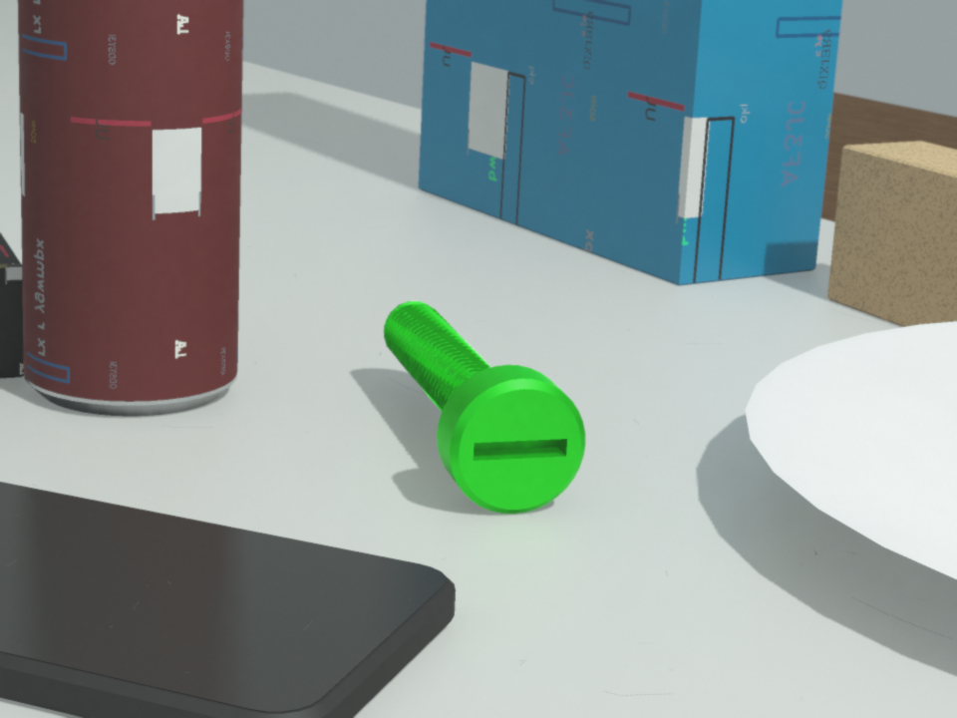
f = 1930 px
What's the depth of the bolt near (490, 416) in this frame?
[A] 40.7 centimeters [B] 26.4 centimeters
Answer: A
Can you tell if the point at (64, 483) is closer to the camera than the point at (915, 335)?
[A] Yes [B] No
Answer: A
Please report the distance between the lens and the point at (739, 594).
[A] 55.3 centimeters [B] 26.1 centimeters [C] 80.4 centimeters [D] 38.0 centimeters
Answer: D
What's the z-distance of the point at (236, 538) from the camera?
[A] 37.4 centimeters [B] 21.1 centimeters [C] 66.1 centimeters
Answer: A
